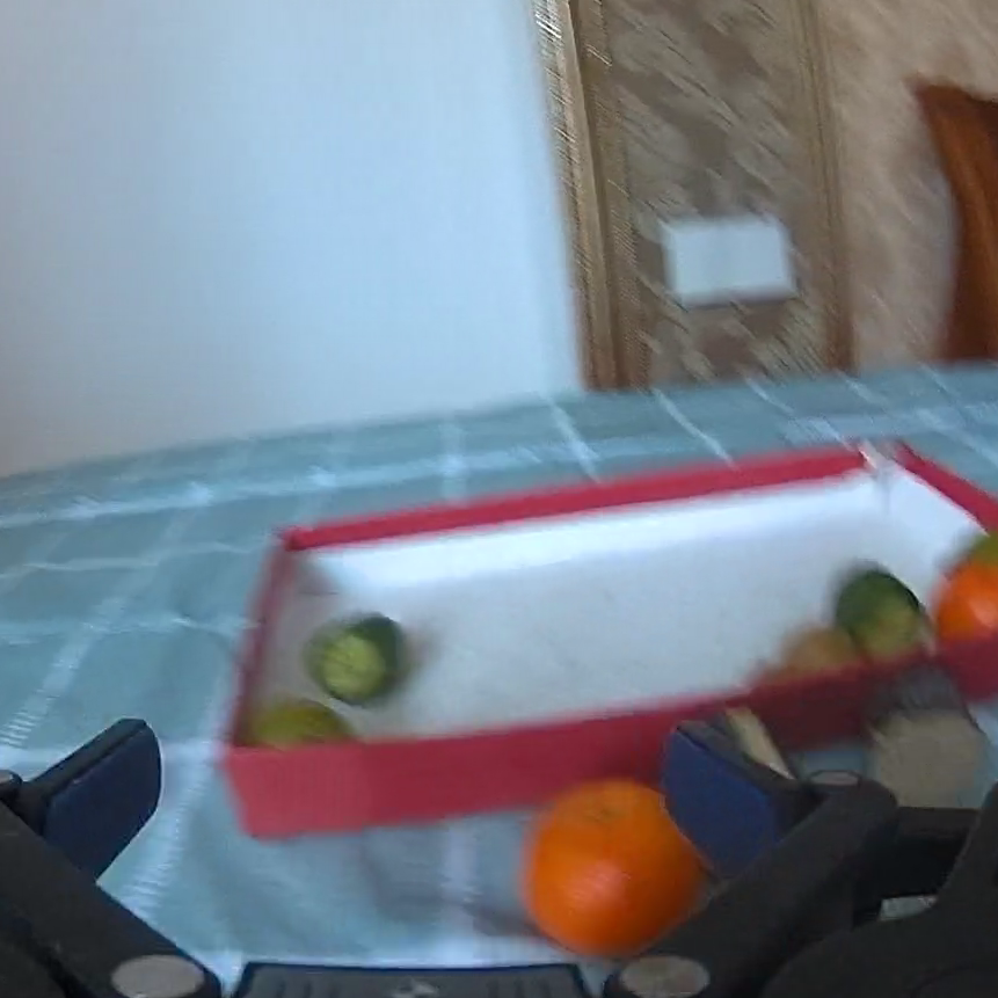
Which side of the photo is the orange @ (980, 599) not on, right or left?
left
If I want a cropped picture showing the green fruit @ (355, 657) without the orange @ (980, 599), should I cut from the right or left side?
right
